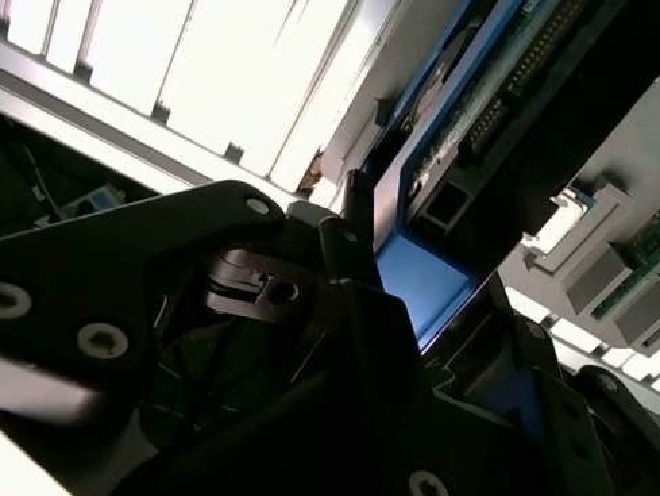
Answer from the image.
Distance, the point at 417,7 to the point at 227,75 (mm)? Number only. 93
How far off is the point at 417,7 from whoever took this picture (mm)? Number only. 231
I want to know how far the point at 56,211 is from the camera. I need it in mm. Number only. 1253
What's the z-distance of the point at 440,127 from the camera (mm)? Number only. 134
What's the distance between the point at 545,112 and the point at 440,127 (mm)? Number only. 38
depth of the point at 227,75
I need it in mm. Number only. 258
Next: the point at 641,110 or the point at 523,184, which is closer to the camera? point at 523,184
